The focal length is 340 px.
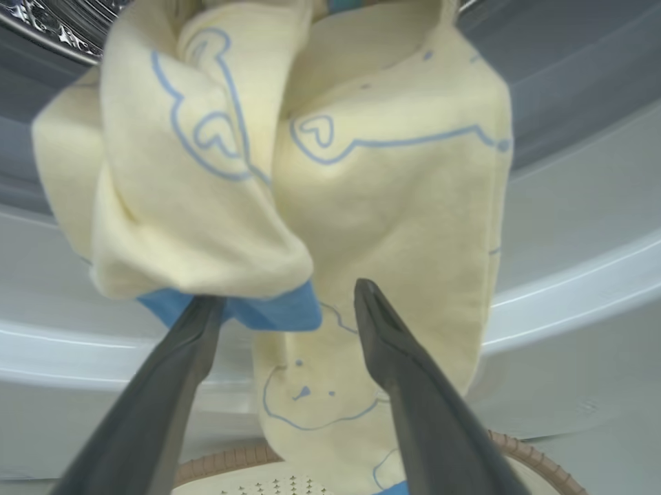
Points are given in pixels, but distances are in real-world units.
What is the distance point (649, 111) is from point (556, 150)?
2.8 cm

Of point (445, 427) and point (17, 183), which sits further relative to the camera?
point (17, 183)

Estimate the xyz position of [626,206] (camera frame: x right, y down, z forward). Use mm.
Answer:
(111, -15, 137)

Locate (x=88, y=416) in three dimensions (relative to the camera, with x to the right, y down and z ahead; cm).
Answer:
(-14.4, 10.1, 17.8)

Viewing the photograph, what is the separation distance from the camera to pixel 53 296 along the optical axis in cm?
12.8

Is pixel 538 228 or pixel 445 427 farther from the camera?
pixel 538 228

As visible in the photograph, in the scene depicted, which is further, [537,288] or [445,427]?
[537,288]

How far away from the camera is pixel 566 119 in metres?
0.110

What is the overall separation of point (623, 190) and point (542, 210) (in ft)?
0.093

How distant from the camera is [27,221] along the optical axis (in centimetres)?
10.3

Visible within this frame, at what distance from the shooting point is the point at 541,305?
15.2cm

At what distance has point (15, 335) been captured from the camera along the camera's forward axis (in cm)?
12.5

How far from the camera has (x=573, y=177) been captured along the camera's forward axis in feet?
0.417

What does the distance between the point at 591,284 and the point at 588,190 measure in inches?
1.56

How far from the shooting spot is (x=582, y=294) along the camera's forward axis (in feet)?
0.484

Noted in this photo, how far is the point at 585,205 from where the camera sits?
137 millimetres

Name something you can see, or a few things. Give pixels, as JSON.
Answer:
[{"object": "clothes", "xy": [290, 172]}]

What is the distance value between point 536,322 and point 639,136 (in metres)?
0.079
